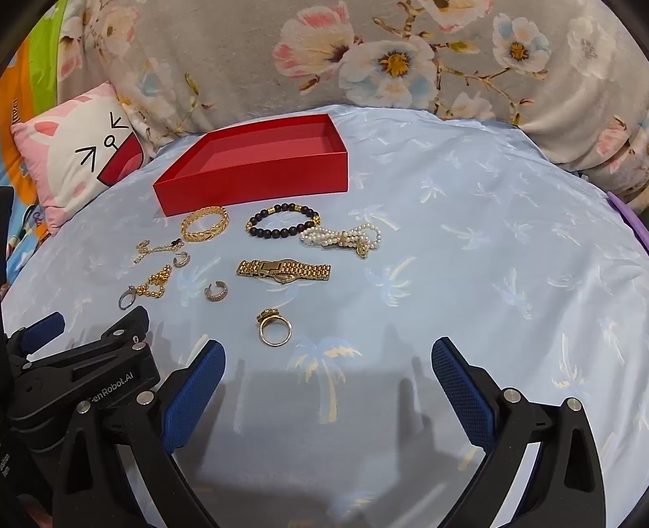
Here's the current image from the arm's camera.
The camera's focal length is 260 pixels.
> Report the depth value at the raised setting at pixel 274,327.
Roughly 6.4in.
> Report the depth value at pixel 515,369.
Roughly 4.8in.
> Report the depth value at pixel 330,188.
Roughly 11.5in.
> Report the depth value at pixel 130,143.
Roughly 19.4in.
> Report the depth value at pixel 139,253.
Roughly 9.3in.
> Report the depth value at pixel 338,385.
Roughly 5.2in.
